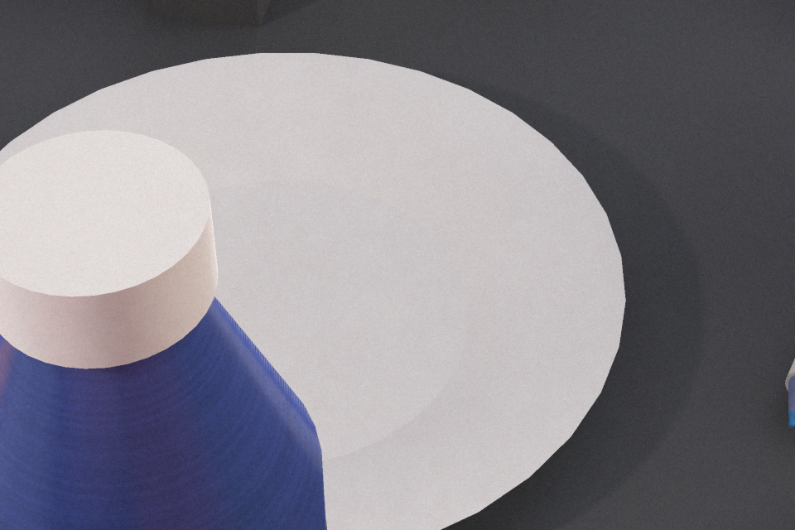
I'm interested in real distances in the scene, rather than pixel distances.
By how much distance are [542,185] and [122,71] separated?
5.10 inches

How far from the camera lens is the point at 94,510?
9.79 inches

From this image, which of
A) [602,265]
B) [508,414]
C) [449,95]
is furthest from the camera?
[449,95]

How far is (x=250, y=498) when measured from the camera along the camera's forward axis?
257 mm

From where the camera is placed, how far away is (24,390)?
24.6cm

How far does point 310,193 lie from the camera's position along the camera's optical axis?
0.486 metres

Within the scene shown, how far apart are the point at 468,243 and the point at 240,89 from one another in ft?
0.256

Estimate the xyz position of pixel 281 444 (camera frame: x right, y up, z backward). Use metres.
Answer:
(-0.016, -0.025, -0.263)

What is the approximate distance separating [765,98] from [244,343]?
288 mm

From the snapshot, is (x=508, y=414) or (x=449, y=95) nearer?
(x=508, y=414)

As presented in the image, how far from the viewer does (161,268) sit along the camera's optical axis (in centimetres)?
23.0

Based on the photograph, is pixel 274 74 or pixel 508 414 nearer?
pixel 508 414

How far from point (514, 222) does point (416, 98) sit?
4.9cm

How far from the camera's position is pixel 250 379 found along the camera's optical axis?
25.8 centimetres

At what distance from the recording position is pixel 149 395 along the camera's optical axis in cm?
24.3

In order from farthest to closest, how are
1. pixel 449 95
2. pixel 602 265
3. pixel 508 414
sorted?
pixel 449 95
pixel 602 265
pixel 508 414

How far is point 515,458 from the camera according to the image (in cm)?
41.0

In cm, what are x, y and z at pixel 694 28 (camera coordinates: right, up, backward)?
(8.4, 6.7, -53.8)

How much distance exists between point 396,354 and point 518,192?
56 millimetres

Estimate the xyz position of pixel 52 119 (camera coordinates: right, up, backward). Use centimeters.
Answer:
(-8.9, 3.7, -48.8)

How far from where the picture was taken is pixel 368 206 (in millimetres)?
482

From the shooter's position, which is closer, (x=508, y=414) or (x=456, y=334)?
(x=508, y=414)
